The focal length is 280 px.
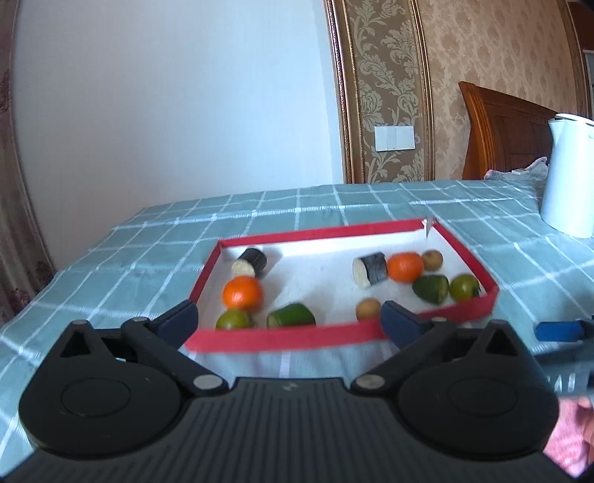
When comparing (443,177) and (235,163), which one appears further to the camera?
(443,177)

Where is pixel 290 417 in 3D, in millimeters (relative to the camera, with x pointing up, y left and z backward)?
(-38, 0, -49)

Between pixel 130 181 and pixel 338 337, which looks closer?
pixel 338 337

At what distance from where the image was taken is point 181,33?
0.694 m

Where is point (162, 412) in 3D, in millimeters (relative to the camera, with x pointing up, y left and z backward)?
(-38, 27, -46)

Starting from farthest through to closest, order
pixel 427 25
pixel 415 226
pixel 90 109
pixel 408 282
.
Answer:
1. pixel 427 25
2. pixel 90 109
3. pixel 415 226
4. pixel 408 282

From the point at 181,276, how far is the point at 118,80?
31.45 inches

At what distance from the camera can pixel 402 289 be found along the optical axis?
0.966 feet

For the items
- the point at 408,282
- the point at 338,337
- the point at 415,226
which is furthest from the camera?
the point at 415,226

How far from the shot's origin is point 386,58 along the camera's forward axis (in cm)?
79.1

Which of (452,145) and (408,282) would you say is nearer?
(408,282)

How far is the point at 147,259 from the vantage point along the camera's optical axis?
428mm

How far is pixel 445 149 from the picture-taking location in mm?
1030

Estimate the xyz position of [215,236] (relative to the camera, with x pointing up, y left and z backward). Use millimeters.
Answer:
(-2, 136, -496)

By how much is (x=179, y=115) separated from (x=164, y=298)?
70.8 cm

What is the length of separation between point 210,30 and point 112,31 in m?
0.372

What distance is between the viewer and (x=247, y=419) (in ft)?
0.157

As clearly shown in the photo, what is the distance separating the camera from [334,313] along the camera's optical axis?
0.275 metres

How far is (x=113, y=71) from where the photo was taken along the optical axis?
0.684 metres

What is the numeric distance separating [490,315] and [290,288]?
0.762 ft

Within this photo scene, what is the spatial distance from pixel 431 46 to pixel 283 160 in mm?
818

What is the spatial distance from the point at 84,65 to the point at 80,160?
357 mm

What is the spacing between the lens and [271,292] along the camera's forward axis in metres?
0.317
